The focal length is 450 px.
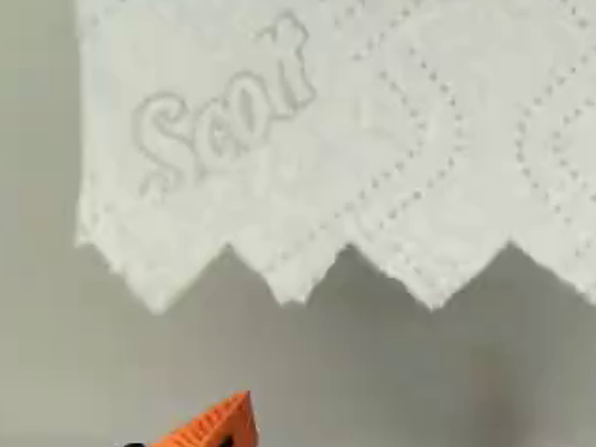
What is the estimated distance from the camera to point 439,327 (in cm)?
29.9

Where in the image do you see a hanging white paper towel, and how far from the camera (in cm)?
[427, 74], 7.2 cm

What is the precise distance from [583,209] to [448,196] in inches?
0.85

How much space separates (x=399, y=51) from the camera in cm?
7.4

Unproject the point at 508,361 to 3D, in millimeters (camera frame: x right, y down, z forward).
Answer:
(152, 100, 298)

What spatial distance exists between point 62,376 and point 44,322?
0.049m

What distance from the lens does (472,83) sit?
7.0cm

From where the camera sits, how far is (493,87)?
0.069 metres

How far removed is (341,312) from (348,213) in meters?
0.251

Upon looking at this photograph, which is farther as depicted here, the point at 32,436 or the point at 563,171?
the point at 32,436

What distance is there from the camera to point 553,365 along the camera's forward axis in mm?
290

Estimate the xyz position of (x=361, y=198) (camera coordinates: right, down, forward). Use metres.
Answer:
(0.010, -0.004, 0.070)

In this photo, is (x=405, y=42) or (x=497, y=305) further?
(x=497, y=305)

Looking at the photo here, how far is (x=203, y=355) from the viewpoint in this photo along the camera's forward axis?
0.351 metres

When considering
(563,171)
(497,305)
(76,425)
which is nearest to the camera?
(563,171)

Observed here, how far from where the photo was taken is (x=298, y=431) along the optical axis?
0.363 meters

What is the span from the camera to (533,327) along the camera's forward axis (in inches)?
11.14

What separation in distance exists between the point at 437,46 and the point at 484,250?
0.108ft
